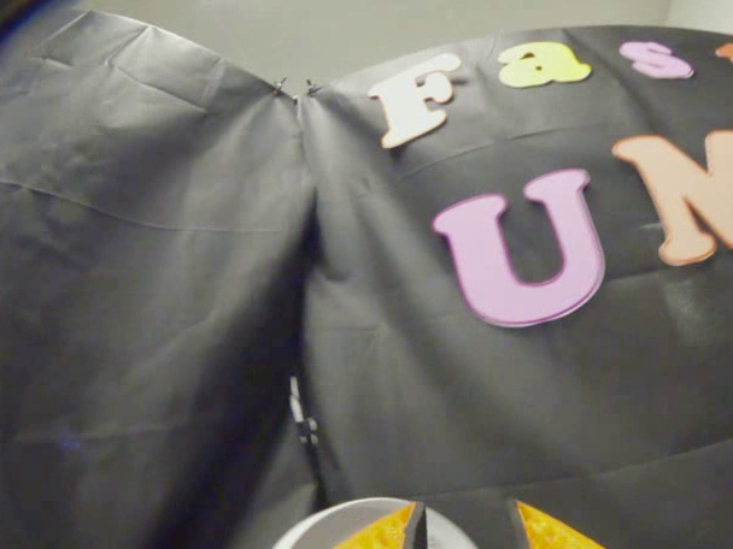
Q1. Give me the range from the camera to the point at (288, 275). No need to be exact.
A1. 31 in

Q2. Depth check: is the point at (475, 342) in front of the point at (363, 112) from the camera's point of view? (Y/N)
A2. Y

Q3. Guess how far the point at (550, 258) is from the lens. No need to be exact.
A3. 25 in

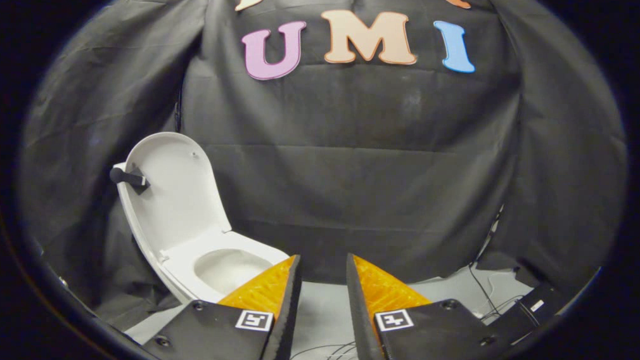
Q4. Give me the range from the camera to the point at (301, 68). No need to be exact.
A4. 26 in

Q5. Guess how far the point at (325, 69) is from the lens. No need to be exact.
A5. 26 in

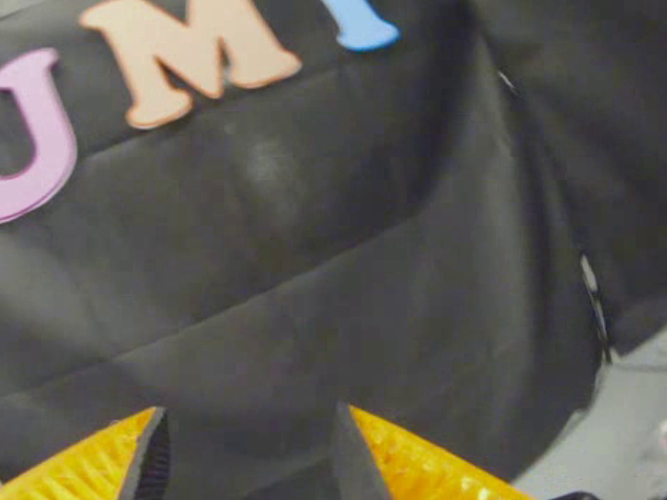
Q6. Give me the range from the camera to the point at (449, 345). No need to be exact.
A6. 33 in

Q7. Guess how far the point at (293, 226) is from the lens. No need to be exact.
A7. 30 in

